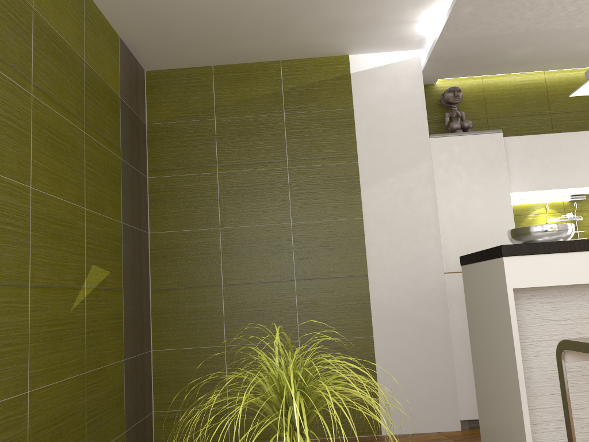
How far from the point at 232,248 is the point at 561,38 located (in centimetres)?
280

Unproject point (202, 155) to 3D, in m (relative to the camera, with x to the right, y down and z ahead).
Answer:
(-0.69, -0.49, 3.80)

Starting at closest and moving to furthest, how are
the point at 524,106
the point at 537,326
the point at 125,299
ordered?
the point at 537,326
the point at 125,299
the point at 524,106

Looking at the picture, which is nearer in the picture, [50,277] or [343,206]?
[50,277]

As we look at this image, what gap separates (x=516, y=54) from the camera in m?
3.85

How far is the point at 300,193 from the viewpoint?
373cm

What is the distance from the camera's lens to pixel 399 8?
3.29 m

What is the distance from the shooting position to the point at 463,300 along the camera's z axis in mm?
3579

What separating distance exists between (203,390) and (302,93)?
2.27m

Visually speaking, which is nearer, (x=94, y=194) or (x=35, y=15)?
(x=35, y=15)

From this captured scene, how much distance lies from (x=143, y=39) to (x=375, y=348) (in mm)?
2646

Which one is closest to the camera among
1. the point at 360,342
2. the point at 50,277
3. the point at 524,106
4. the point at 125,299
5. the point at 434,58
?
the point at 50,277

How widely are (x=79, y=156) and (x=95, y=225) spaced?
388 millimetres

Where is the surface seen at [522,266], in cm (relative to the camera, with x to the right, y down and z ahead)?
(102, 20, 227)

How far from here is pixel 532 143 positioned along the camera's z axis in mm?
3861

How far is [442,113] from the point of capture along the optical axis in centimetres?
426

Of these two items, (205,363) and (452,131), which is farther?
(452,131)

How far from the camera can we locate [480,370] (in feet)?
8.90

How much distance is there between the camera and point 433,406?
11.4 ft

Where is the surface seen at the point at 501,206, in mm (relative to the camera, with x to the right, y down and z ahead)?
(1486, -101, 3666)

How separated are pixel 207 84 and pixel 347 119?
1.09 m

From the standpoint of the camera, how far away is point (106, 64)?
10.2 feet

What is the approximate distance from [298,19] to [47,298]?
2272mm
